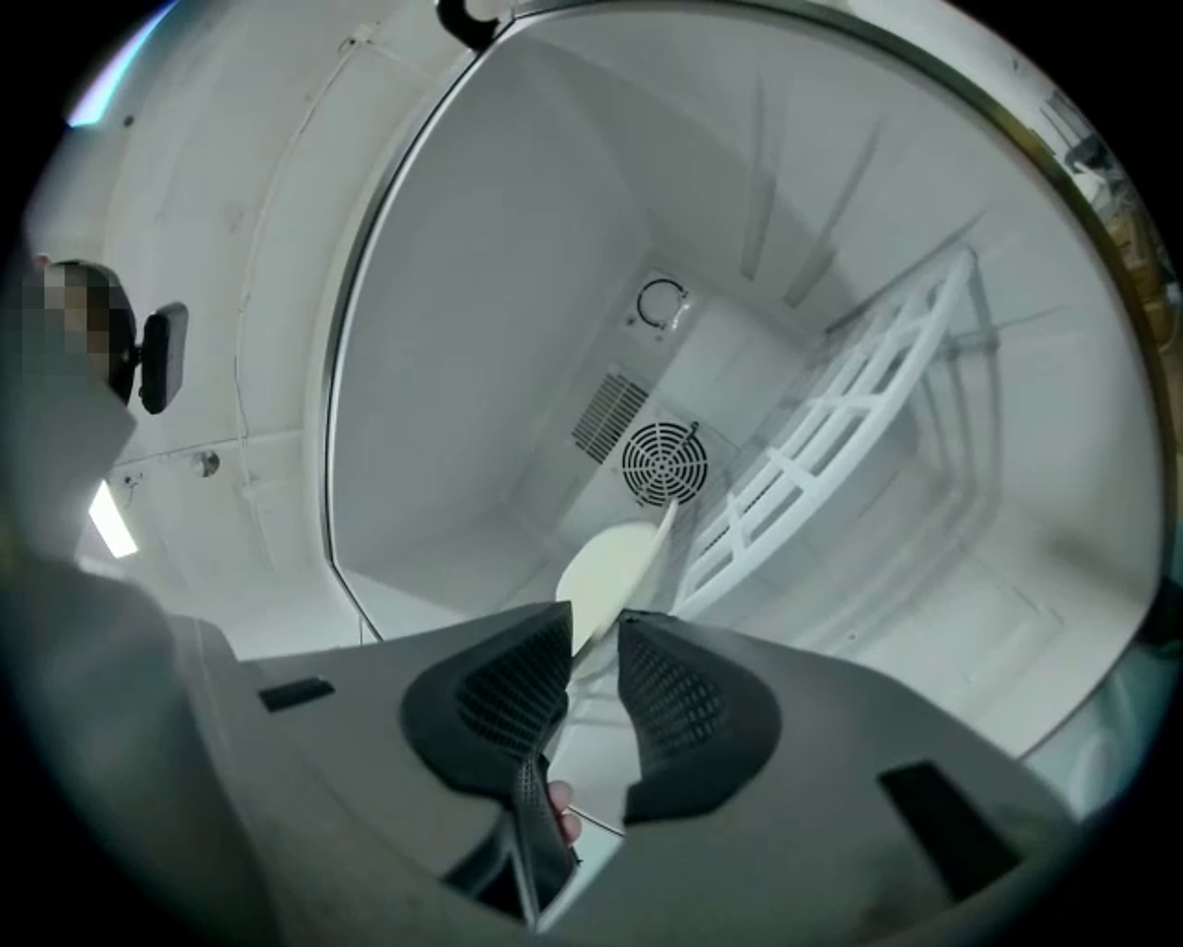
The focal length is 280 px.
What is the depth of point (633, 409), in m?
0.263
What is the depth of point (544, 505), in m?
0.331
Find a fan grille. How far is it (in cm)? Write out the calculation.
Location: (664, 463)
Edges: (621, 463), (708, 463)
Size in pixels = 708 - 621 = 87 px
Real size ≈ 8.2 cm
Depth = focal length · real size / size in pixels = 280 · 8.2 / 87 = 26.4 cm
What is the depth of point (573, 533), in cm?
32.3
